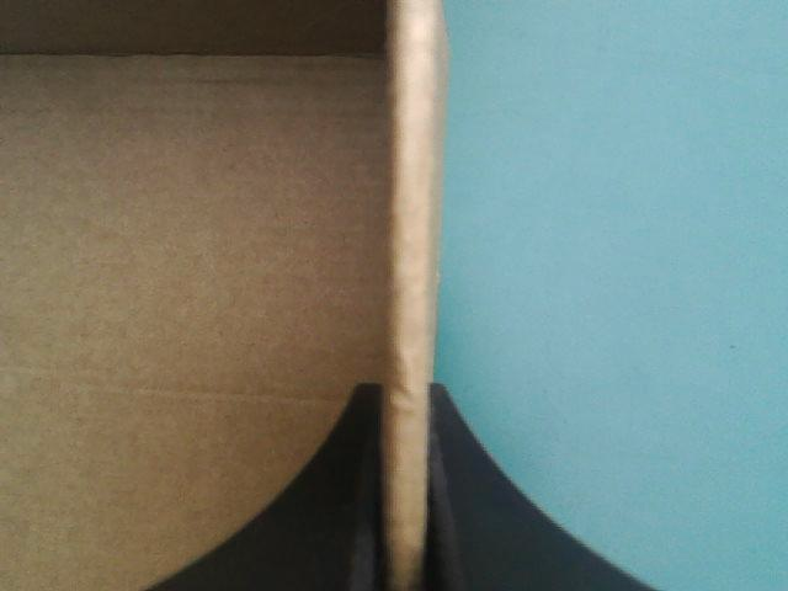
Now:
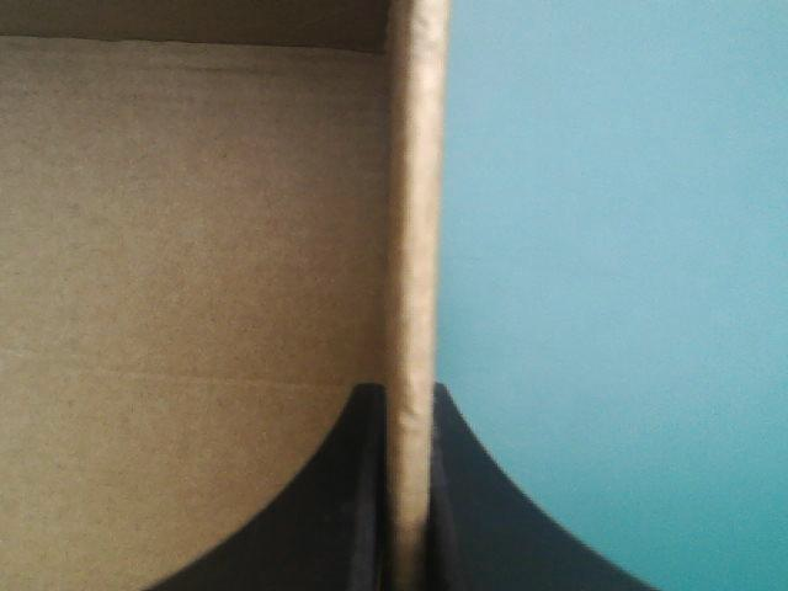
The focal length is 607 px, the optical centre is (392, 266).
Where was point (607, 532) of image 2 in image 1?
out of view
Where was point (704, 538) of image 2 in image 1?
out of view
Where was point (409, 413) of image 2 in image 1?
moved
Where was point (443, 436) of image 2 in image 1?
on the gripper
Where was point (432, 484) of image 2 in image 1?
on the gripper
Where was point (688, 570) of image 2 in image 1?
out of view
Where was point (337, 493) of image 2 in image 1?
on the gripper
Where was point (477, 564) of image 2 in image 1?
on the gripper
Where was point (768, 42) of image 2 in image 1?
out of view
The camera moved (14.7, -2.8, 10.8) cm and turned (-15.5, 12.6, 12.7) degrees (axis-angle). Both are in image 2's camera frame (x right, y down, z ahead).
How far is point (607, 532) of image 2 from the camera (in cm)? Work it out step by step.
Match in image 1: out of view, so can't triangulate
Depth by eye ≈ 23.8 cm
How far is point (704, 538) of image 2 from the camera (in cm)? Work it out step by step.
Match in image 1: out of view, so can't triangulate
Depth by eye ≈ 24.2 cm
